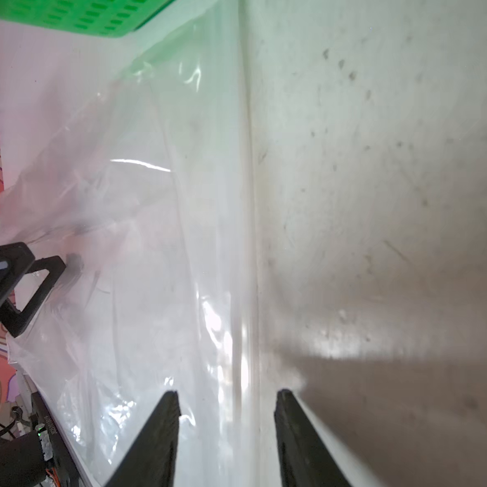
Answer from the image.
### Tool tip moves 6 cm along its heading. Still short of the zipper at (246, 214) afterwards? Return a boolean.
False

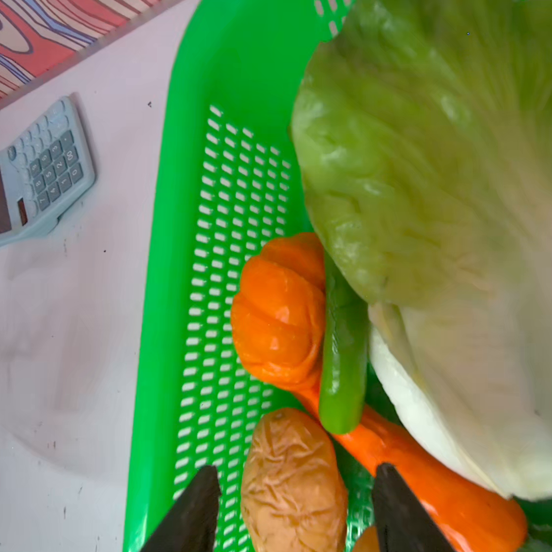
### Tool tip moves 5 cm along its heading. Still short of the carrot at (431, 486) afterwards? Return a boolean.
False

